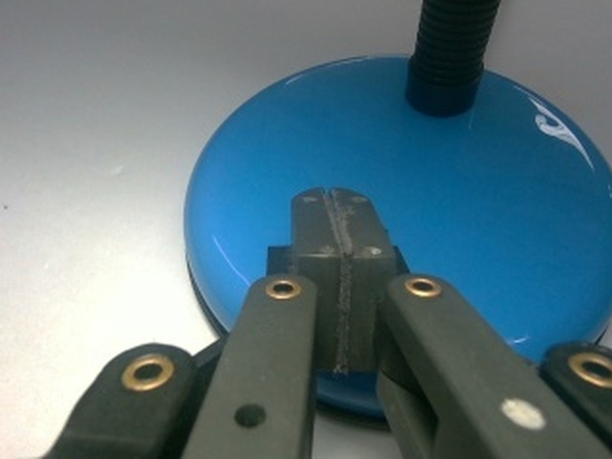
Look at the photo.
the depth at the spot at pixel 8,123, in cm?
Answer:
19.4 cm
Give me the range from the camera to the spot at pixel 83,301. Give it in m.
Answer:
0.138 m
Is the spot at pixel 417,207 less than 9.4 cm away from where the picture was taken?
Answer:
no
